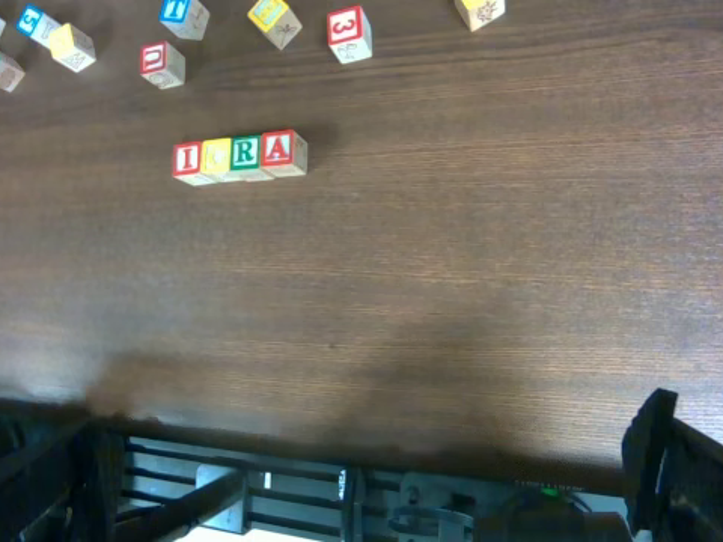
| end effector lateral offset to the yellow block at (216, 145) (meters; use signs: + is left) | 0.118 |
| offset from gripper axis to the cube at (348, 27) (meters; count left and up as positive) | (0.001, 0.087) |
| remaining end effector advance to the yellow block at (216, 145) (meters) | 0.367 |
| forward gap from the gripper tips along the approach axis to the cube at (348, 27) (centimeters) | 37.9 |
